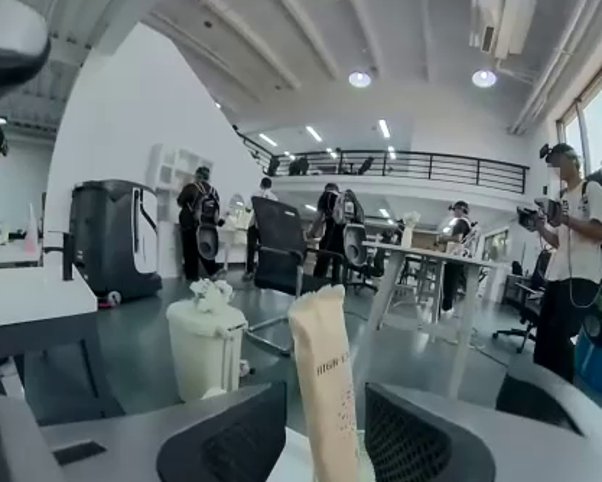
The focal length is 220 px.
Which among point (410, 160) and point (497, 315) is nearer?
point (497, 315)

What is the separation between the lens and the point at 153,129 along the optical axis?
111.74 inches

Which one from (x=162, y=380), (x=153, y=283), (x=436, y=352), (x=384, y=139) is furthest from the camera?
(x=384, y=139)

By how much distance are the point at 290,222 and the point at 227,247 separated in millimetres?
2530

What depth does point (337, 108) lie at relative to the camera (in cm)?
602.2

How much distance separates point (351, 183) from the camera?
584.9cm

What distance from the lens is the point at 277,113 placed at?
693.6 centimetres

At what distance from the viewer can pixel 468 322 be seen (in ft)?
2.210

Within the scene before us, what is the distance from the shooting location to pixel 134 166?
2.664 meters

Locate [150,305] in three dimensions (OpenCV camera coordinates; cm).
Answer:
(-137.9, 52.9, 174.6)

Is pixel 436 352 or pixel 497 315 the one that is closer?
pixel 436 352

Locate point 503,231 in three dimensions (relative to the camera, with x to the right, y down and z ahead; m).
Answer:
(5.586, -0.504, 4.680)

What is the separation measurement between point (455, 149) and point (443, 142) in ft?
1.124

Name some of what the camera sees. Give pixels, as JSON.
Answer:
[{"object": "toothbrush", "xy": [326, 347]}]

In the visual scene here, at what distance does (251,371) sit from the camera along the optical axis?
1023 millimetres

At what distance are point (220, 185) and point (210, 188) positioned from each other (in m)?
1.177

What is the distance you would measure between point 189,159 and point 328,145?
14.906 feet

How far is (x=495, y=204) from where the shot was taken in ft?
13.273
